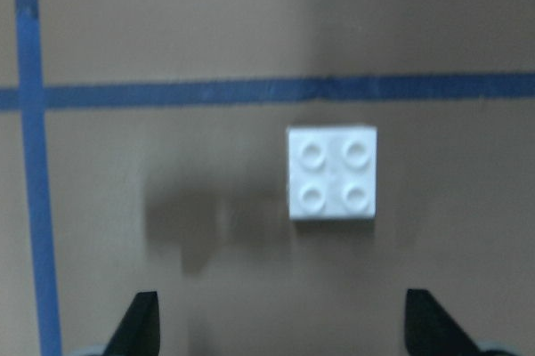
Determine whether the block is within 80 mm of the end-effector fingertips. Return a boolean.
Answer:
true
